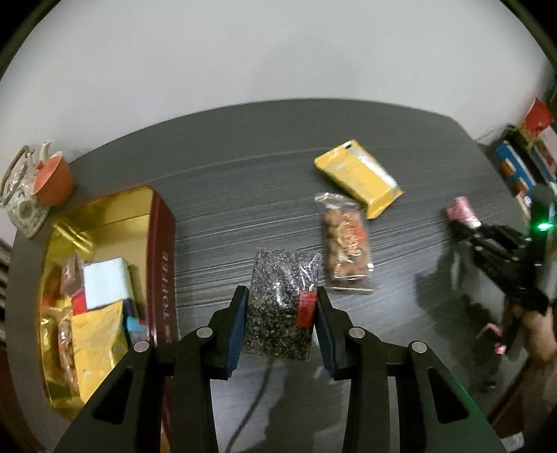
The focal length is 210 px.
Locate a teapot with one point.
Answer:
(19,195)

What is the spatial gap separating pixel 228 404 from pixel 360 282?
0.512 ft

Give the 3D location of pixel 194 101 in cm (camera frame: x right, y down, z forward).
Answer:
(-14.2, -22.3, 29.0)

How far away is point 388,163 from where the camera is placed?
0.856 ft

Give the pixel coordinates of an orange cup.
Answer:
[54, 178]

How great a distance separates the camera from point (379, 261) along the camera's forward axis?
196 mm

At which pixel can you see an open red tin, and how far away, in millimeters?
(162,258), 165 millimeters

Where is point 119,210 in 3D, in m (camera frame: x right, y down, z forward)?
(-0.179, -0.027, 0.190)

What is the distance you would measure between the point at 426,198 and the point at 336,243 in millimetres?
168

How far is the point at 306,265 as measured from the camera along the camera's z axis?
0.115 m

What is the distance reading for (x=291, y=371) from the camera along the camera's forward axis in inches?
5.91

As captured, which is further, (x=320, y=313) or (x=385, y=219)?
(x=385, y=219)

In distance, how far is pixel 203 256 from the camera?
0.193 metres

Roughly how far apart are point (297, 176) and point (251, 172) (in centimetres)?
5.3

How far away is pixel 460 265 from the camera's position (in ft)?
0.640

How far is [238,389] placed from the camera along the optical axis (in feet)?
0.461

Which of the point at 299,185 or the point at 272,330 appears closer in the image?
the point at 272,330

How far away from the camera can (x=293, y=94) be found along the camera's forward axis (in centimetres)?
32.1

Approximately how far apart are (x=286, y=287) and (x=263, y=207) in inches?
4.92
